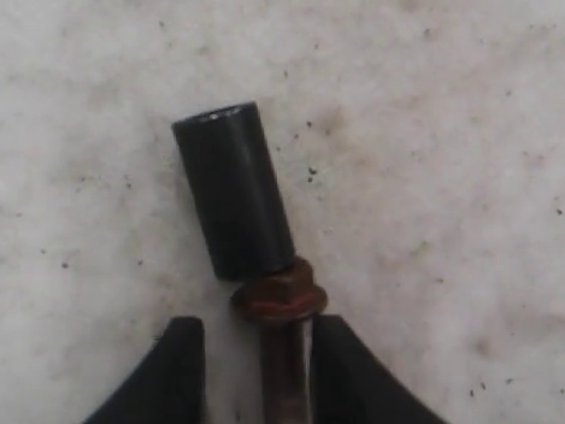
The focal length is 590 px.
Q1. Estimate depth: point x=152, y=280. (Unit: m)
A1. 0.130 m

Q2. What is the true 3D distance from point x=104, y=43 to point x=359, y=390? (Unit: m)
A2. 0.083 m

Q3. I want to know how far point x=93, y=68 is from the camera. (Unit: m)
A3. 0.119 m

Q4. Judge whether point x=104, y=43 lies more than 0.05 m away from the camera. True or false?
A4. True

Q5. Give the depth of point x=136, y=249 relative to the camera. (Unit: m)
A5. 0.128 m

Q6. Need depth of point x=359, y=390 from the camera. (Unit: m)
A6. 0.088 m

Q7. What's the depth to point x=251, y=240? (Unit: m)
A7. 0.116 m

Q8. Is point x=148, y=139 more than 0.3 m from where the picture was taken? True or false?
A8. False

